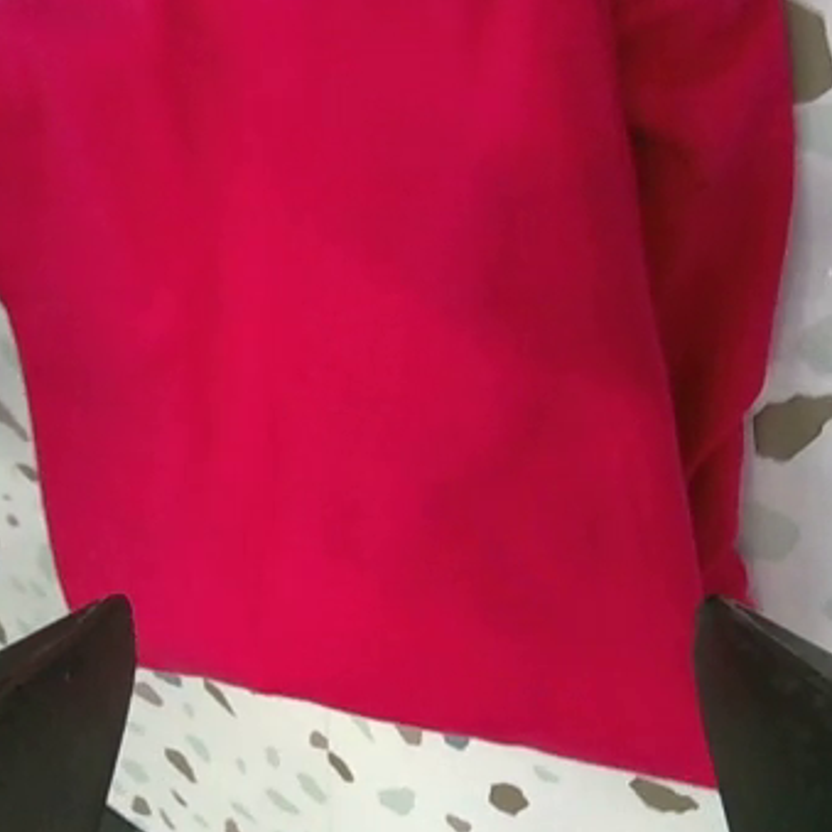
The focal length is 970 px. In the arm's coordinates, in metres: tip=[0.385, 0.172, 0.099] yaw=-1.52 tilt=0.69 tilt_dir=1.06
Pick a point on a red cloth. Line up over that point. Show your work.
Red cloth: at (283, 163)
Spot straight below the gripper: (571, 473)
Gap right in the picture ≈ -0.075 m
Gap up in the picture ≈ 0.049 m
Picture right, in the arm's axes = (cos(yaw), sin(yaw)) = (cos(-1.52), sin(-1.52)) = (0.051, -0.999)
Picture up, in the arm's axes = (-sin(yaw), cos(yaw)) = (0.999, 0.051)
Move = gap right × picture right + gap up × picture up = -0.075 × (0.051, -0.999) + 0.049 × (0.999, 0.051) = (0.045, 0.077) m
New position = tip + move = (0.385, 0.172) + (0.045, 0.077) = (0.430, 0.249) m
Distance to move = √(0.045² + 0.077²) = 0.089 m
Already lined up (within 0.02 m)? 0.089 ≥ 0.02, so no
